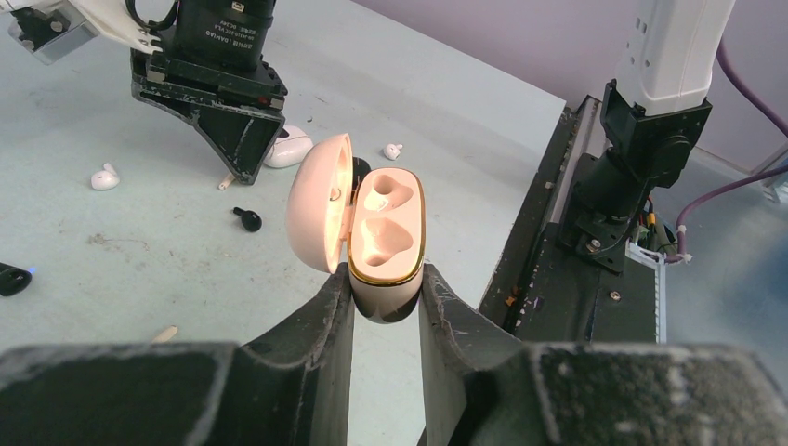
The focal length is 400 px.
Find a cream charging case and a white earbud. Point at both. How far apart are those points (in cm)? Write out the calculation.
Cream charging case: pixel (375, 220), depth ≈ 12.1 cm
White earbud: pixel (105, 180), depth ≈ 31.3 cm
Difference across the image ≈ 22.7 cm
Depth difference = 31.3 - 12.1 = 19.2 cm
Distance = √(difference across the image² + depth difference²) = √(22.7² + 19.2²) = 29.7 cm
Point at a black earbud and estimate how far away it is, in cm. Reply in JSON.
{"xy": [250, 218], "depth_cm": 32.1}
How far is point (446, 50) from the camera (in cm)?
67.3
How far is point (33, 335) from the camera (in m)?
0.236
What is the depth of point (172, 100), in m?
0.270
